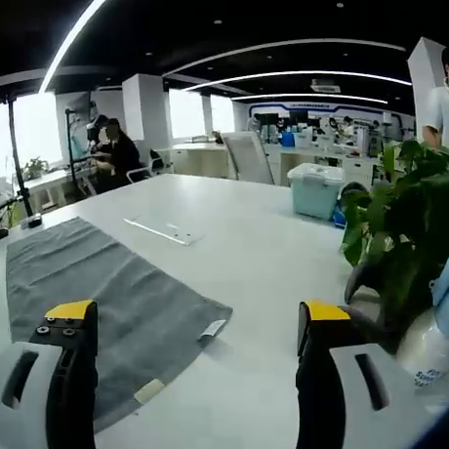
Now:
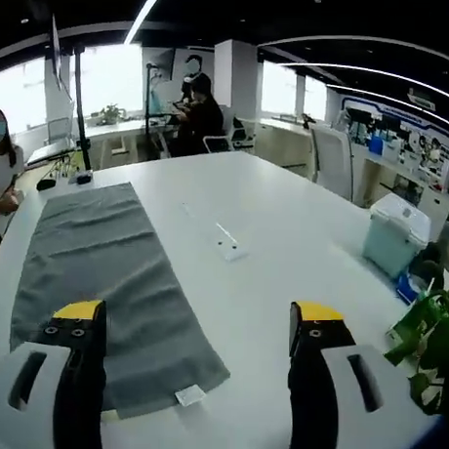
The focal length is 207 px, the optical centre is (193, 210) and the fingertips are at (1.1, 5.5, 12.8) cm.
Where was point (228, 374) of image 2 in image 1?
[230, 309]
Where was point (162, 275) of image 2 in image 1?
[140, 267]
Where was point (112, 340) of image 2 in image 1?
[117, 323]
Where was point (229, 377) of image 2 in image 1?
[233, 310]
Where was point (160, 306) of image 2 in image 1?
[149, 285]
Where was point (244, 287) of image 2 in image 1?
[210, 255]
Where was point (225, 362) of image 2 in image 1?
[223, 303]
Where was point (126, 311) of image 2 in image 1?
[121, 300]
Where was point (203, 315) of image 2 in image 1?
[188, 280]
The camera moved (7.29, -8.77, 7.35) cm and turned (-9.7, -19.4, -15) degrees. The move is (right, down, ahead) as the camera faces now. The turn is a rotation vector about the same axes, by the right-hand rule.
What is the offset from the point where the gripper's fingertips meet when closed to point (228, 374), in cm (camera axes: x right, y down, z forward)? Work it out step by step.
Match in image 1: (230, 309)
Lens distortion: too large to triangulate
Estimated depth ≈ 20.7 cm
Right of the camera ≈ 4.7 cm
Down from the camera ≈ 21.7 cm
From the fingertips = (right, down, depth) − fingertips = (4.7, 21.7, 20.7) − (1.1, 5.5, 12.8) = (3.6, 16.2, 7.9) cm
Is that point where the fingertips would close? no
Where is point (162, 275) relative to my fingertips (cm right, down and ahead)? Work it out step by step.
Match in image 1: (140, 267)
Lens distortion: small
Corrected for the turn = (140, 267) rotated by (9.7, 19.4, 15) degrees = (203, 224)
Disparity in y = 224 − 275 = -51 px
Pixels from centre = 224 − 210 = 14 px
Depth = (focal length × move down − pixels from centre × move ahead) / disparity = (207 × (-8.77) − 14 × 7.35) / (-51) = (-1815.39 − 102.9) / (-51) = -1918.29 / (-51) = 37.6 cm
Right of the camera ≈ -5.8 cm
Down from the camera ≈ 12.3 cm
From the fingertips = (right, down, depth) − fingertips = (-5.8, 12.3, 37.6) − (1.1, 5.5, 12.8) = (-6.9, 6.8, 24.8) cm
Is that point where the fingertips would close? no
